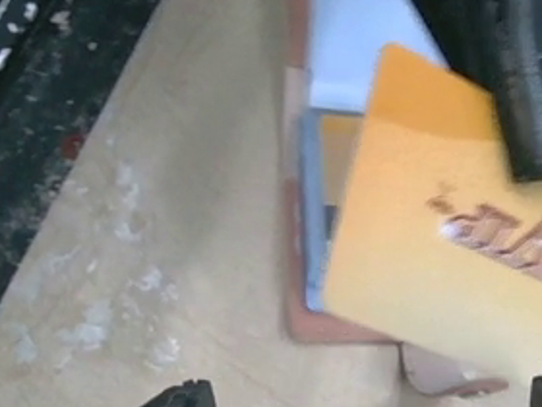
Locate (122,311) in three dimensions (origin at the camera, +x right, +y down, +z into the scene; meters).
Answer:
(-0.047, 0.035, 0.283)

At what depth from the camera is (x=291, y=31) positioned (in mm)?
321

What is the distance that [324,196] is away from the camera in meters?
0.293

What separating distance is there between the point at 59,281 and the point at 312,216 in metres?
0.085

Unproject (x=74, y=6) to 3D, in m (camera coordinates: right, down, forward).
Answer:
(-0.069, -0.070, 0.313)

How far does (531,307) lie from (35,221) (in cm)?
17.9

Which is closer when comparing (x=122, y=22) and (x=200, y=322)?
(x=200, y=322)

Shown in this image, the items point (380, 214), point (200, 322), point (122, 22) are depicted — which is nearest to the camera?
point (380, 214)

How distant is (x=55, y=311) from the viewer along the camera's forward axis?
0.278 metres

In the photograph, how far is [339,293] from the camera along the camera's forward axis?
0.148 m

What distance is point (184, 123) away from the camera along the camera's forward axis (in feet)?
1.011

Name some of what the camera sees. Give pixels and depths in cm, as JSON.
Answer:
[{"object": "silvery grey card", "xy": [362, 24], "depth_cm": 31.3}, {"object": "gold card", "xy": [508, 237], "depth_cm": 16.2}, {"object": "holder", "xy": [293, 159], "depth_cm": 31.2}]

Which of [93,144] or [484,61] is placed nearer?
[484,61]

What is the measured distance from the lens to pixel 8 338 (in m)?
0.272

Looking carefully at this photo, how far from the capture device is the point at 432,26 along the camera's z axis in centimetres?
18.4

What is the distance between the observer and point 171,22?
12.61 inches

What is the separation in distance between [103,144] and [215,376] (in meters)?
0.088

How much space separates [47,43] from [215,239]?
90 millimetres
